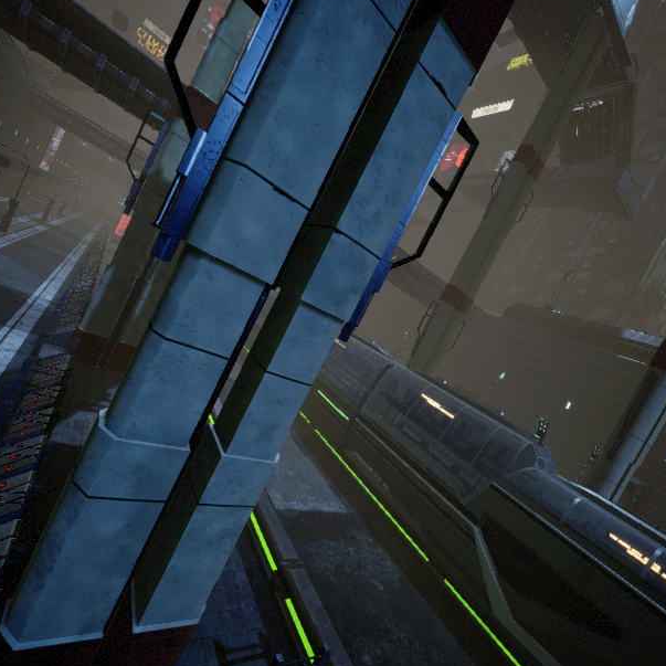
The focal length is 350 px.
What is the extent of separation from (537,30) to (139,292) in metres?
29.2

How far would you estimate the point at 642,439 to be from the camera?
40.7 ft

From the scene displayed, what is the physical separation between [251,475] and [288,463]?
11.7 metres

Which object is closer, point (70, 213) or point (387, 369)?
point (387, 369)

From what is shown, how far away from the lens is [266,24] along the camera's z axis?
3347mm

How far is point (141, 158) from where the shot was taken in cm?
4208

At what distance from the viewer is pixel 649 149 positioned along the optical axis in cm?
3653

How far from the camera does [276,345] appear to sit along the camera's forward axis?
420 centimetres

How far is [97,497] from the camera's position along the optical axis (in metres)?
3.60

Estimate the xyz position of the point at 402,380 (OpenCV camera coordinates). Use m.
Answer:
(3.47, 2.36, 17.50)

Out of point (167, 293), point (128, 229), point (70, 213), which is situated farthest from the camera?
point (70, 213)

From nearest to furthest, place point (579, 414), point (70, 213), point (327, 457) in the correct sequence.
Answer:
point (327, 457) → point (579, 414) → point (70, 213)

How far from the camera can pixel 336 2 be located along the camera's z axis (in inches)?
130

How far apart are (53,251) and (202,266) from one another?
106 ft

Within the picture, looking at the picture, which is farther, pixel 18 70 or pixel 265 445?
pixel 18 70

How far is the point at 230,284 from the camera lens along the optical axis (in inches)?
144

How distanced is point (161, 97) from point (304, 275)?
62.9 ft

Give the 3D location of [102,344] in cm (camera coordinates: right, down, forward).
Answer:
(-821, 40, 1274)

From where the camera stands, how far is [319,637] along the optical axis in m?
7.23

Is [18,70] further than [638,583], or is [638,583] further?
[18,70]

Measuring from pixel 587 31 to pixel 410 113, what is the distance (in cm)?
2515

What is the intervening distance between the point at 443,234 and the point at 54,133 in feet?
194

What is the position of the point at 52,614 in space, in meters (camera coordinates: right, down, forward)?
(-2.94, 2.96, 3.74)
